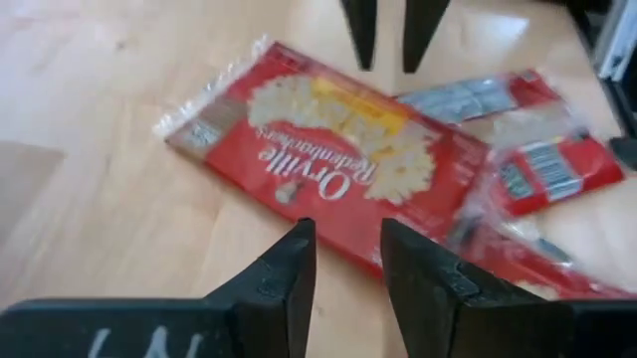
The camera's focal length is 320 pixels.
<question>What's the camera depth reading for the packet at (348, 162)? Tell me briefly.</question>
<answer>Relative to the camera, the packet at (348, 162) sits at a depth of 18.3 cm.</answer>
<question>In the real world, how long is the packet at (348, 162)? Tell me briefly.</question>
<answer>In real life, the packet at (348, 162) is about 17.8 cm long.</answer>
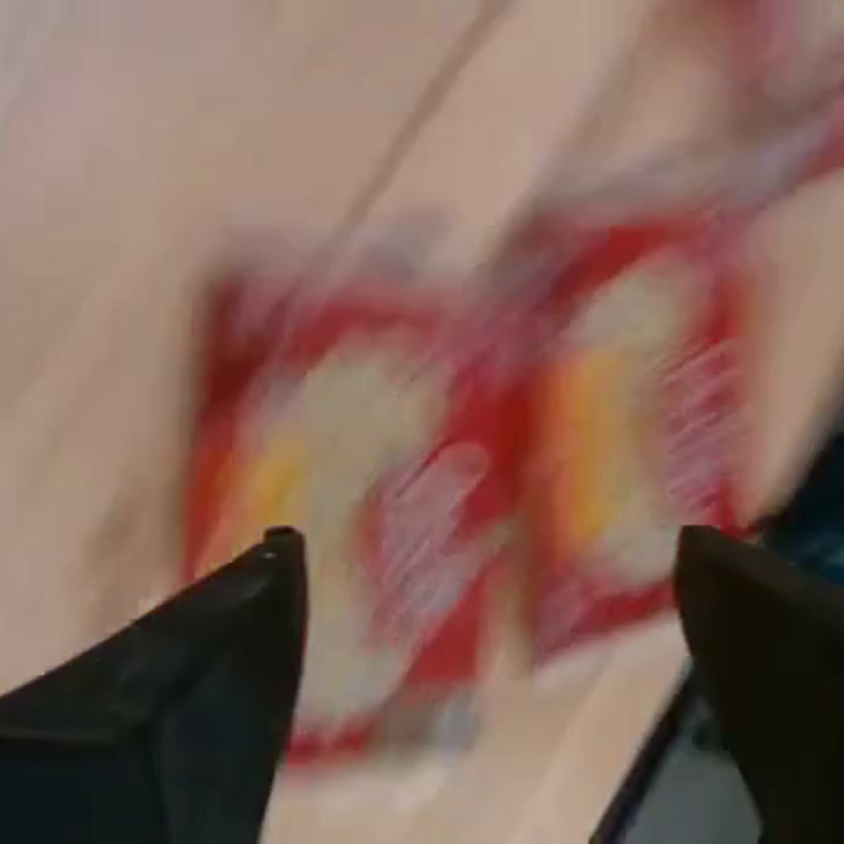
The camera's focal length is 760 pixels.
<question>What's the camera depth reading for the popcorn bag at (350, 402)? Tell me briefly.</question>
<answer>Relative to the camera, the popcorn bag at (350, 402) sits at a depth of 23.6 cm.</answer>
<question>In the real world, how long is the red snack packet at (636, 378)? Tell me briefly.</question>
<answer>In real life, the red snack packet at (636, 378) is about 15.5 cm long.</answer>
